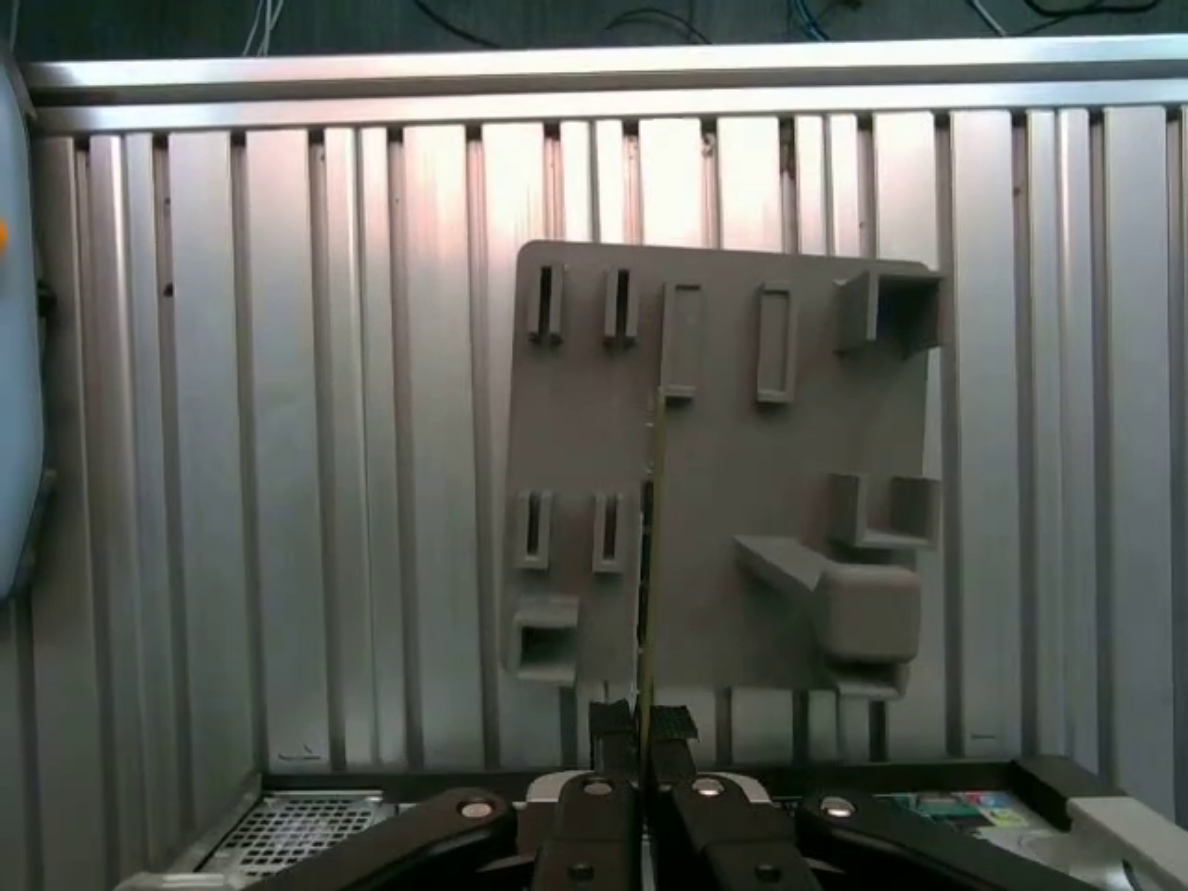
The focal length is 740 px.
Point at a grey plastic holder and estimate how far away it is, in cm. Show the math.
Position in the image: (786, 362)
Edge pixels: (714, 686), (732, 252)
Size in the image = √((732 − 714)² + (686 − 252)²) = 434 px
True size ≈ 21.7 cm
Distance = focal length × true size / size in the image = 740 × 21.7 / 434 = 37.0 cm
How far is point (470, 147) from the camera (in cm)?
37.7
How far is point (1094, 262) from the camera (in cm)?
37.5
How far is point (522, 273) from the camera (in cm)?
36.1
